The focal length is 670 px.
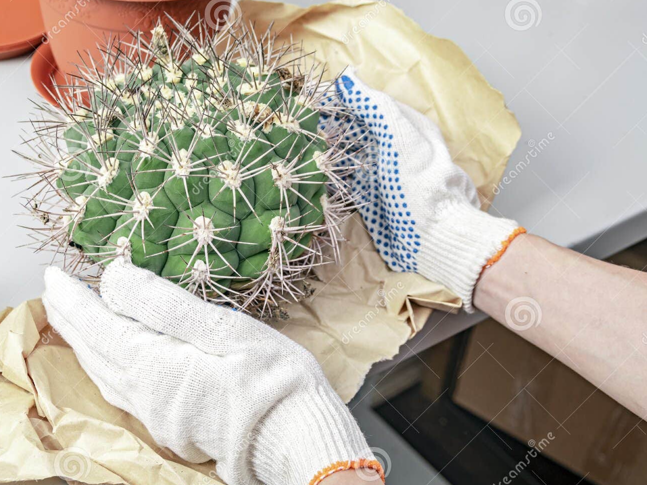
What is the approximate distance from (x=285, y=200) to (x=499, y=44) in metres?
0.49

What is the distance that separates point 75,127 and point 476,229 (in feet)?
1.20

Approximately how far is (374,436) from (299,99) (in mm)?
324

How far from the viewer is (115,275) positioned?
0.49 metres

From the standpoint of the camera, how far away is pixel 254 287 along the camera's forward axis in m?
0.52

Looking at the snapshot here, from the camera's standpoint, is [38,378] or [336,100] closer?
[38,378]

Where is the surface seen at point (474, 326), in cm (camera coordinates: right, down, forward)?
(17, 9, 75)

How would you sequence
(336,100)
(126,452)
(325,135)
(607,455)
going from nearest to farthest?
(126,452) < (325,135) < (336,100) < (607,455)

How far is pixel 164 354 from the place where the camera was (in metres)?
0.48

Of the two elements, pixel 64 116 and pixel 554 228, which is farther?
pixel 554 228

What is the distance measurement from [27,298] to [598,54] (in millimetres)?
718

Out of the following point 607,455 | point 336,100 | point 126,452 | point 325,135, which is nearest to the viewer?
point 126,452

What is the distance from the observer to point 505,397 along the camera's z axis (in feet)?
2.62

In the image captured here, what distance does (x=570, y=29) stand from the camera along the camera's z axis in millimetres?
873

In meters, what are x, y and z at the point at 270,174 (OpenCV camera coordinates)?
(-0.04, -0.05, 0.49)

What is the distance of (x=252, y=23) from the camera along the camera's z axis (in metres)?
0.73

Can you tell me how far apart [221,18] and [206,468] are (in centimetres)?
43

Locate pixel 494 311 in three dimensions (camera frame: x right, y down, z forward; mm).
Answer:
(159, 64, 627)

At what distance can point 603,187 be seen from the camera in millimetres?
718

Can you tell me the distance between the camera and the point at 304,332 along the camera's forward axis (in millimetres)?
595

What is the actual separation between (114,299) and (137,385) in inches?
2.6

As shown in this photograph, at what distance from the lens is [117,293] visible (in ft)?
1.59

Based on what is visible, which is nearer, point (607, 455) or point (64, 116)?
point (64, 116)
